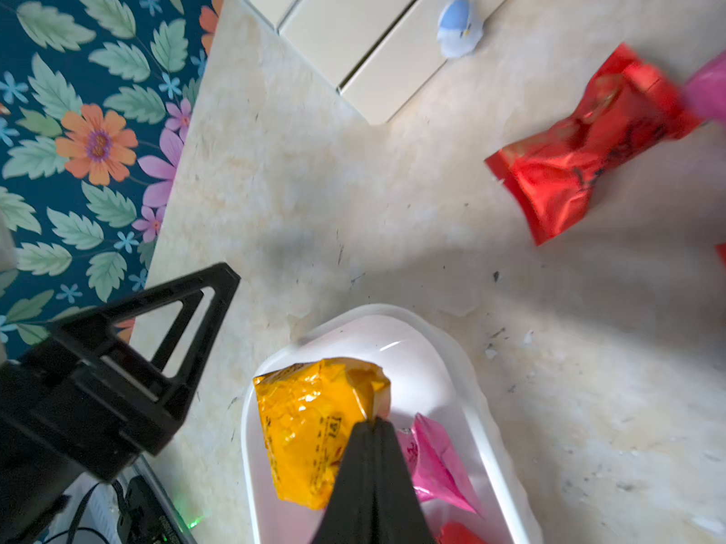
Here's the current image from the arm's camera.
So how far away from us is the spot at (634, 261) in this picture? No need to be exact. 0.16 m
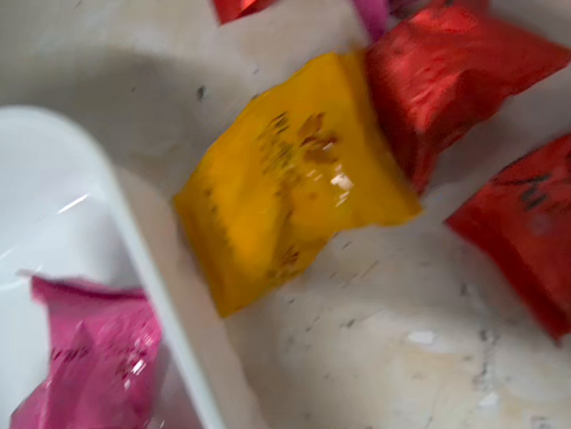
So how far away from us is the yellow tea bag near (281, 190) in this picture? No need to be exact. 0.16 m
